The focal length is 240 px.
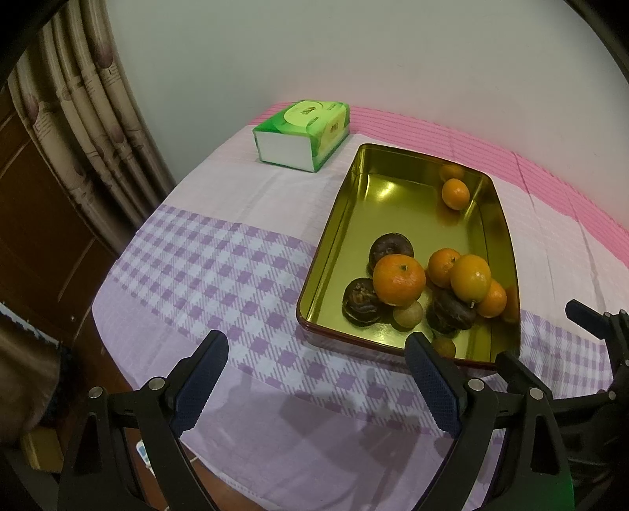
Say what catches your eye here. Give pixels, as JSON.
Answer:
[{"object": "white wall", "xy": [353, 46]}, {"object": "beige curtain", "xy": [91, 118]}]

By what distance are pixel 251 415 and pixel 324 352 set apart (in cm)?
8.0

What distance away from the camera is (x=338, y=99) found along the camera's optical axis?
44.1cm

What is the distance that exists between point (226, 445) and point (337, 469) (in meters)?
0.09

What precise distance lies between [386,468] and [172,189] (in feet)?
3.98

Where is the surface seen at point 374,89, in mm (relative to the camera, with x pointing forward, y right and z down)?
(392, 122, -365)

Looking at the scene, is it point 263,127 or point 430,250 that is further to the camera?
point 263,127

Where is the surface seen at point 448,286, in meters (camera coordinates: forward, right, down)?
(0.191, 0.119, 0.018)

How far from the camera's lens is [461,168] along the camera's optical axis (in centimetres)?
24.1

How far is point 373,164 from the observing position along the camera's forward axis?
28.6 cm

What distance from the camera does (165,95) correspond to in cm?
54.3

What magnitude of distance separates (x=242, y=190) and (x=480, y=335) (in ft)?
1.06

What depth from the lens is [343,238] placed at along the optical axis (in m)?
0.24

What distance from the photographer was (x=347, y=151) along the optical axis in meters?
0.34

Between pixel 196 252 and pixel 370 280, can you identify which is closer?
pixel 370 280

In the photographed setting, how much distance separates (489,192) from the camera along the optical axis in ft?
0.74

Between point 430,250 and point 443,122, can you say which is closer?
point 430,250

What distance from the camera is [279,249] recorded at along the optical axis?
0.24 metres
